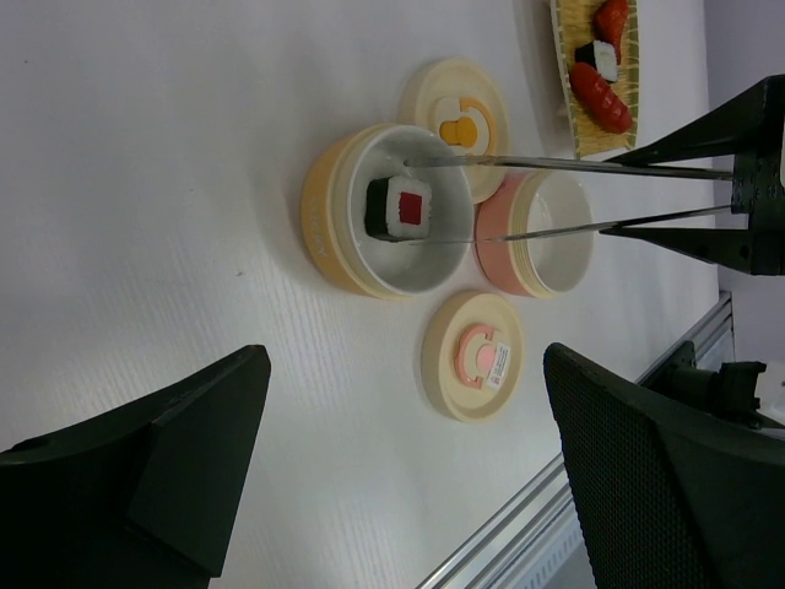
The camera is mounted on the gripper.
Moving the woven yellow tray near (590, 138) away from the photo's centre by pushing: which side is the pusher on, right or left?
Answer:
left
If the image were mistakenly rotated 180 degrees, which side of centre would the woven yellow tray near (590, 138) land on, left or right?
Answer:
left
